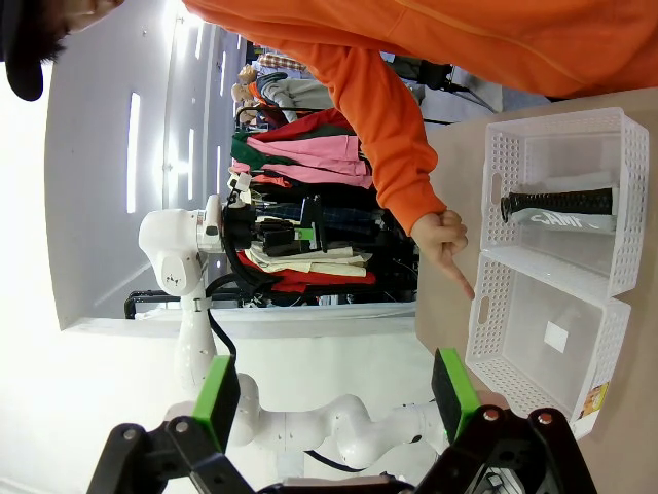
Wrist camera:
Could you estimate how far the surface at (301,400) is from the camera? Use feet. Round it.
Approx. 7 ft
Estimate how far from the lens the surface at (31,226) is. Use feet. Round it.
Approx. 5 ft
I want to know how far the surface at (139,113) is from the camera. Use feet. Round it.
Approx. 10 ft
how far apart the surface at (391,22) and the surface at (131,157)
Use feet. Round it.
Approx. 11 ft
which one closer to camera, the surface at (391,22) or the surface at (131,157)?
The surface at (391,22)
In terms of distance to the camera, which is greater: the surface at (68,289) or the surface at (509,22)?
The surface at (68,289)
